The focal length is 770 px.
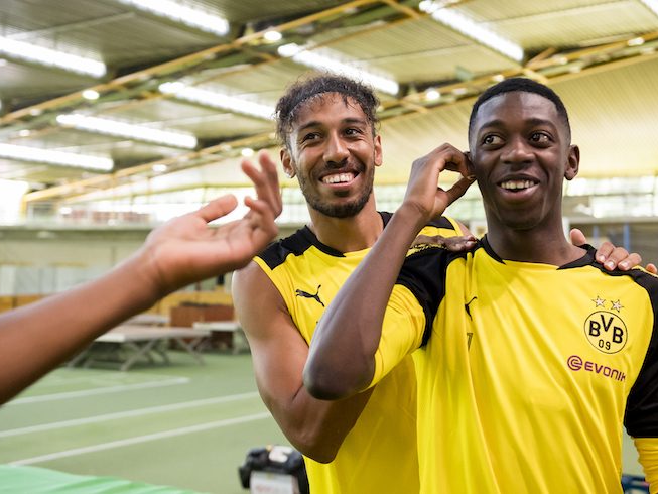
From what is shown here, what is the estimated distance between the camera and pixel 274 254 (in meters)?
2.50

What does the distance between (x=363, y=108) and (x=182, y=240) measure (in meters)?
1.49

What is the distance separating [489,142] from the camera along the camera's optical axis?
1.90 m

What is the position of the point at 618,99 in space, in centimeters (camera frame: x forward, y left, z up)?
(2517, -937, 478)

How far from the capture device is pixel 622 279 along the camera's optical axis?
1880mm

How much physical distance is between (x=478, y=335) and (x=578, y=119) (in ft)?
86.2

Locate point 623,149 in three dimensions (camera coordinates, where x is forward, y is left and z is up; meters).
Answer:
(28.29, -10.71, 3.54)

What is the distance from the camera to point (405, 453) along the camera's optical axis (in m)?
2.29

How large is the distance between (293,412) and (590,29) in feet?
70.4

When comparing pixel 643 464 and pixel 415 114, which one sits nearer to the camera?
pixel 643 464

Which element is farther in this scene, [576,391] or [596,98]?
[596,98]

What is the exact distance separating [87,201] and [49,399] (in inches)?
1192

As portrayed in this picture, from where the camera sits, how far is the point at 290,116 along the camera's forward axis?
8.30 feet

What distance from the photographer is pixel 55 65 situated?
20144 millimetres

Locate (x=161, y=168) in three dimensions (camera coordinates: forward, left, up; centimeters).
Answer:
(3668, 794, 371)

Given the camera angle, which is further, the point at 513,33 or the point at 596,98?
the point at 596,98

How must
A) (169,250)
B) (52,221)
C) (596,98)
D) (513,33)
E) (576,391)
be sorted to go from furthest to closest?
(52,221)
(596,98)
(513,33)
(576,391)
(169,250)

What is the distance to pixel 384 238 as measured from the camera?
1.73 meters

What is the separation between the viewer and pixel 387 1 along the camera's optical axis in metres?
18.0

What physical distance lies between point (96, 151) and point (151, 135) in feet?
16.0

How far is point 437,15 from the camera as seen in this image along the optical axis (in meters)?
18.8

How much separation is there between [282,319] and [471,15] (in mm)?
18511

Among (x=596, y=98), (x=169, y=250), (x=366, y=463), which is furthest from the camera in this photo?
(x=596, y=98)
